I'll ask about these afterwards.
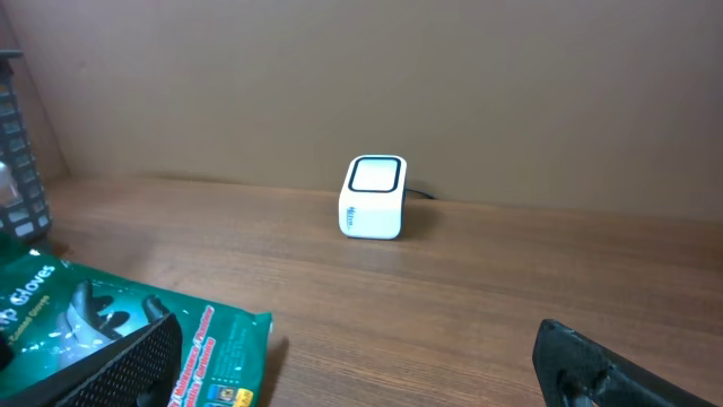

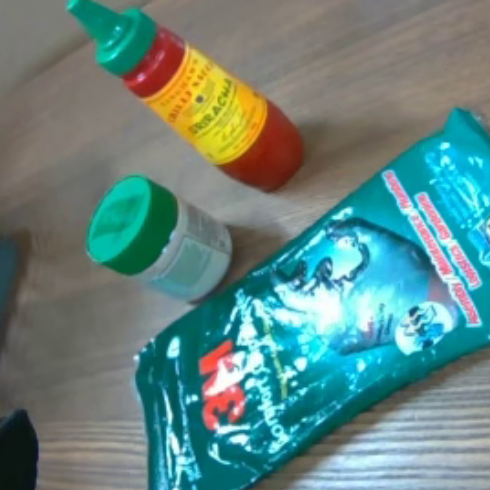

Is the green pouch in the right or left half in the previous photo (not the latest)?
left
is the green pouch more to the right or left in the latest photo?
right
